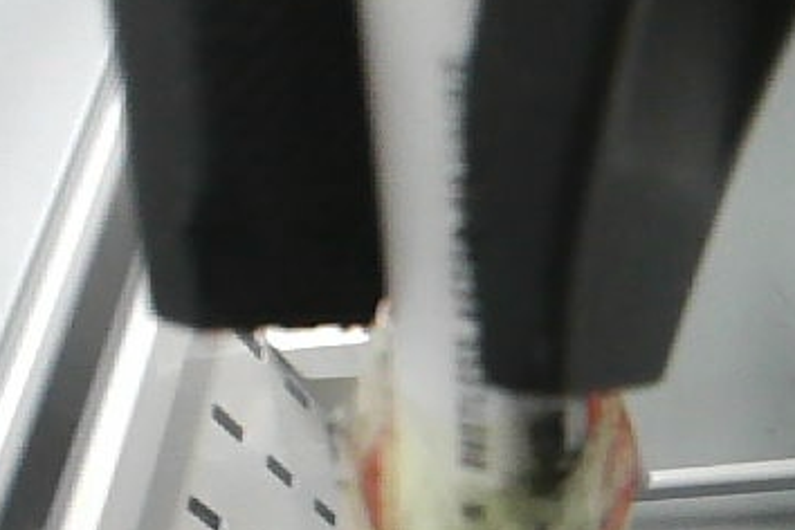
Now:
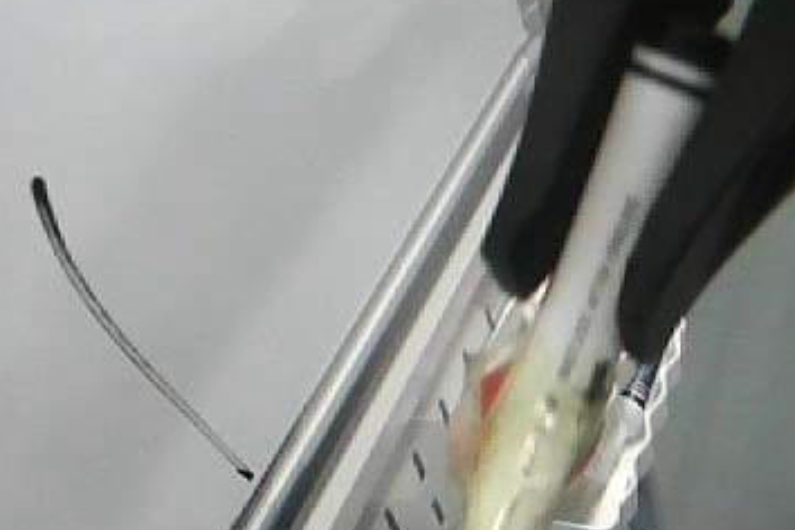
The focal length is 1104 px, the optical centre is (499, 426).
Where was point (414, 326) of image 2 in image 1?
hidden
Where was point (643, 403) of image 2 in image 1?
hidden
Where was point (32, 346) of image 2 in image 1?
out of view
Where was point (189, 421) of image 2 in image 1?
out of view
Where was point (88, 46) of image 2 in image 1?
out of view
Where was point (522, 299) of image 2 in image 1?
moved
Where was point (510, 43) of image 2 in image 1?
out of view
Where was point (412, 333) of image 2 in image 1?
hidden
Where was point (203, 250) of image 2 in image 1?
out of view
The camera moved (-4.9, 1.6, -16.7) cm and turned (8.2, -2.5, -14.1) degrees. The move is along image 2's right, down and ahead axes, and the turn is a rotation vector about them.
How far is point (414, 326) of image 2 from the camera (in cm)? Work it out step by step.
In image 1: hidden, so can't triangulate
Estimated depth ≈ 58.1 cm
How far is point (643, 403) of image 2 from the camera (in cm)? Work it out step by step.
In image 1: hidden, so can't triangulate
Estimated depth ≈ 72.8 cm
